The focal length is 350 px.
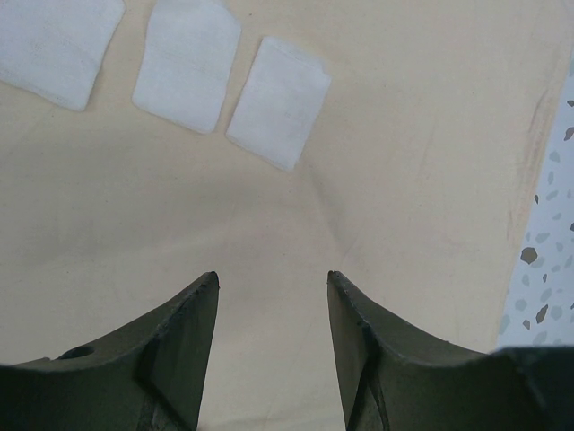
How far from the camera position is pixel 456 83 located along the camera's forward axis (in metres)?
0.252

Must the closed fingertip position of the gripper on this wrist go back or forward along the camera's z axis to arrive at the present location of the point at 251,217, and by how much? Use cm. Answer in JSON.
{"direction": "forward", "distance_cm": 8.0}

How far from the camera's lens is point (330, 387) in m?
0.276

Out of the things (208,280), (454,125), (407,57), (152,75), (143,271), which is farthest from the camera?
(454,125)

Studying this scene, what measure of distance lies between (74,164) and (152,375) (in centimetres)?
16.2

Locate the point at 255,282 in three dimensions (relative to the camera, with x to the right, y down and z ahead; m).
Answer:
(-0.026, 0.043, 0.239)

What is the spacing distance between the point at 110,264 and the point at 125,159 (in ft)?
0.208

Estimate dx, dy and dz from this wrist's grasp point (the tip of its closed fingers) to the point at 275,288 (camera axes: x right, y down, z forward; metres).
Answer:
(-0.004, 0.024, 0.096)

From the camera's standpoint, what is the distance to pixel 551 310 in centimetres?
34.3

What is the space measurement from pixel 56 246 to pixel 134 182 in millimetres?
57

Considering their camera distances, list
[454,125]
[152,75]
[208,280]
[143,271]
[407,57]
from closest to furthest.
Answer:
[208,280] < [152,75] < [143,271] < [407,57] < [454,125]

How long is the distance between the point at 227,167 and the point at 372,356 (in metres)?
0.166

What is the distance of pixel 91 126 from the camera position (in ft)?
0.625

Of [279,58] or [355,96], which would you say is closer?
[279,58]

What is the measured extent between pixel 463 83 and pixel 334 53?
0.104 m

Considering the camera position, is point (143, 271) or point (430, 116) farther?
point (430, 116)

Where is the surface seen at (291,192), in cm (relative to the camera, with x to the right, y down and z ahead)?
(-0.1, -1.7, 23.3)

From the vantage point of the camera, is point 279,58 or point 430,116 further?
point 430,116

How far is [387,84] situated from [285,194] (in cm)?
10.2

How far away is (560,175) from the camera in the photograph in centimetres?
30.8

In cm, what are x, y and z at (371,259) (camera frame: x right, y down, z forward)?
(5.9, 3.0, 26.2)

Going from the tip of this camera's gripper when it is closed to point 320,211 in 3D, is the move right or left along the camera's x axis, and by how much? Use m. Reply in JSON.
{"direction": "right", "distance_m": 0.027}

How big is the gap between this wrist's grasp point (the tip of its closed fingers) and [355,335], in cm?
6.3

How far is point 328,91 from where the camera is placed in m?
0.225

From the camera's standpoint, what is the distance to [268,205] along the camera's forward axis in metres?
0.230

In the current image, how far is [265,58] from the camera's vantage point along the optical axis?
8.17 inches

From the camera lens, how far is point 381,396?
6.7 cm
